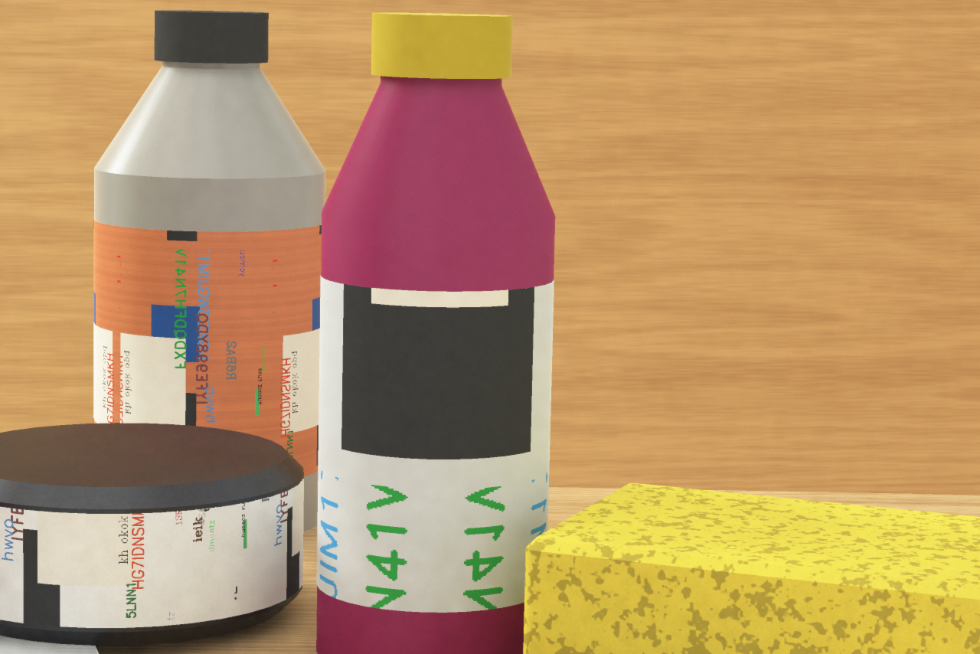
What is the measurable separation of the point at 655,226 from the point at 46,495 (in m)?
2.468

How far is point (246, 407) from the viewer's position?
64.0cm

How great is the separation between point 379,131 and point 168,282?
5.25 inches

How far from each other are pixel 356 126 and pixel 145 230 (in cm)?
226.8

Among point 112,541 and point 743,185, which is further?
point 743,185

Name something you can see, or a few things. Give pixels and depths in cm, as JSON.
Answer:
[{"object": "bottle", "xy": [433, 353], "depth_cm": 51.1}]

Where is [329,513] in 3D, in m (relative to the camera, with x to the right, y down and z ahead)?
(-0.034, 0.040, 0.529)

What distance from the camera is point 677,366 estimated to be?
9.858 ft

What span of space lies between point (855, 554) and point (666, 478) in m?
2.546

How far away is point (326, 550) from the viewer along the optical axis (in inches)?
20.89

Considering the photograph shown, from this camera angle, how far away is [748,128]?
2979 mm

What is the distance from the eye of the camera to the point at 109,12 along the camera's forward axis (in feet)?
9.254

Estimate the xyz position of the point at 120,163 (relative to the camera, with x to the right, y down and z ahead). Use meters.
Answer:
(-0.096, -0.042, 0.639)

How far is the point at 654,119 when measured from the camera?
2956 millimetres

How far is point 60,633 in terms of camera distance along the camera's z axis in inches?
20.95

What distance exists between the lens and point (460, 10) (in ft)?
9.496

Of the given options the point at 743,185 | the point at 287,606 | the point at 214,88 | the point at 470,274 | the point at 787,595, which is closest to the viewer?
the point at 787,595

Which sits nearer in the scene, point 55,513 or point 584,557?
point 584,557
